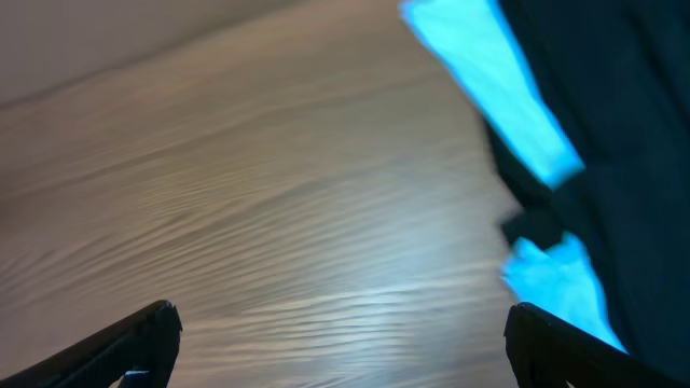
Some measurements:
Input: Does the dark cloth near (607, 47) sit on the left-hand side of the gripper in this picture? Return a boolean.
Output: False
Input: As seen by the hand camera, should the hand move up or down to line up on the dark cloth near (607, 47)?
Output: up
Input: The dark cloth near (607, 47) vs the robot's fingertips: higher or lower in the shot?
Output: Higher
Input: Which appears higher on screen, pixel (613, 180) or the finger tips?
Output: Pixel (613, 180)
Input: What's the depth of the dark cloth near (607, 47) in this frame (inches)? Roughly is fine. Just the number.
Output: 13
